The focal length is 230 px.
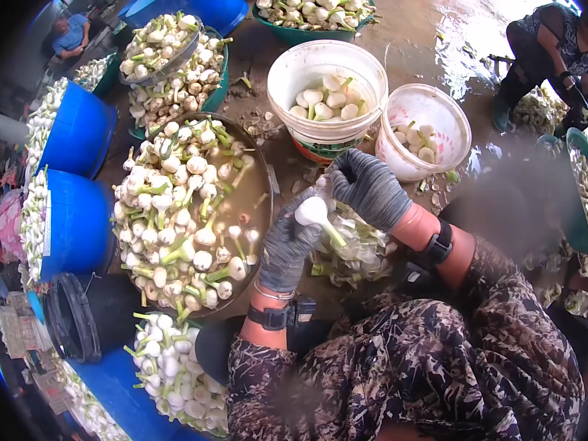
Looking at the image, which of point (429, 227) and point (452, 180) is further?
point (452, 180)

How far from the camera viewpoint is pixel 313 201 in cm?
30.0

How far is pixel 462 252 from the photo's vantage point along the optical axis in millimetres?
239

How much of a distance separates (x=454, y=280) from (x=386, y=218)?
145 millimetres

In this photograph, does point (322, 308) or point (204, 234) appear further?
point (322, 308)

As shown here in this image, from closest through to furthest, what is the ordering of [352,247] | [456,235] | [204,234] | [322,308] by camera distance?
[456,235] < [204,234] < [352,247] < [322,308]

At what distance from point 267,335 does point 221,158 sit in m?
0.497

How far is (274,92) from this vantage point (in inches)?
24.43

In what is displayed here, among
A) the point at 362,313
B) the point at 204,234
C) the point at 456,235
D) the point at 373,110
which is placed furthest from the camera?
the point at 204,234

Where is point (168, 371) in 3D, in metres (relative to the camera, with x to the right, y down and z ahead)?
(-0.378, 0.437, 0.476)

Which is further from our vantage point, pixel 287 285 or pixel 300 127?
pixel 300 127

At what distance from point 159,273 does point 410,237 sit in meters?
0.606

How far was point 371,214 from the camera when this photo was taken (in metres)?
0.272

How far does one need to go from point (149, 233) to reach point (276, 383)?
1.568 feet

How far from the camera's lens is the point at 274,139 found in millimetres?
771

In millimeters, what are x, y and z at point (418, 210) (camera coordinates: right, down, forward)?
(164, -14, 267)

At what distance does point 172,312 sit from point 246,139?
0.573 metres

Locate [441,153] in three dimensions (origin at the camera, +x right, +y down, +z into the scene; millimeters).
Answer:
(485, -226, 608)

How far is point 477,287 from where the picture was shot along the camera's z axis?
23.0cm

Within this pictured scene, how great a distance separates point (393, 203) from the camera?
25.9 centimetres

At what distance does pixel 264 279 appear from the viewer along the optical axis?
1.018 feet

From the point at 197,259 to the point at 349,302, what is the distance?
404mm

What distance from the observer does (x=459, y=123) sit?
18.88 inches
